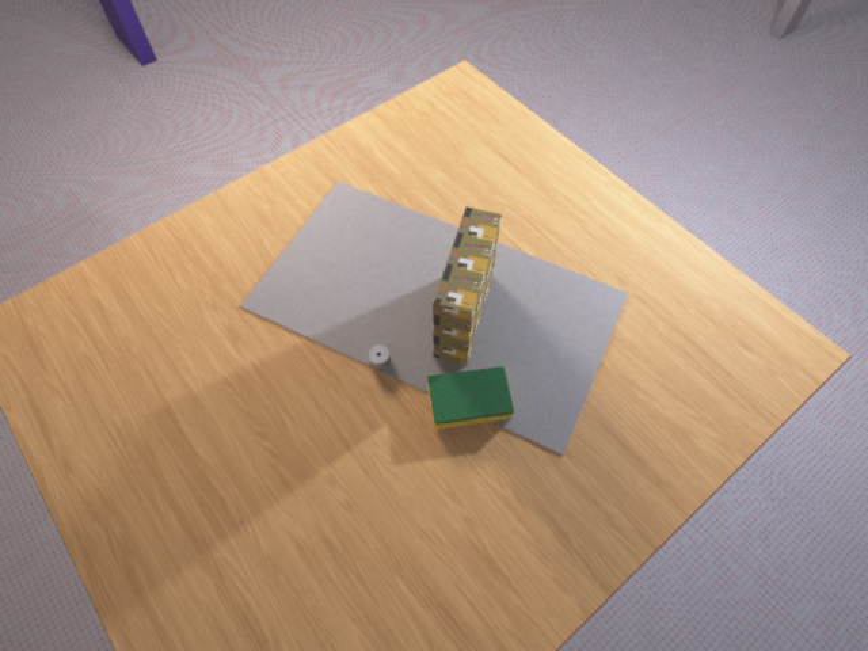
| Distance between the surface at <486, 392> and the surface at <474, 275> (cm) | 17.3 cm |
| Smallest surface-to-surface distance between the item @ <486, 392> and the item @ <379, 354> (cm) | 6.7 cm |
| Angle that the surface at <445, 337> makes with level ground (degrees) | 90 deg |
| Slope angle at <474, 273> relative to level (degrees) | 1 deg |
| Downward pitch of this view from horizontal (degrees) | 59 deg |
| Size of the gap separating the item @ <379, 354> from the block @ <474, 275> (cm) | 6.5 cm |
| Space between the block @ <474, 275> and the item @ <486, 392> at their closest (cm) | 2.1 cm |
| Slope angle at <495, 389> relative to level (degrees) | 0 deg |
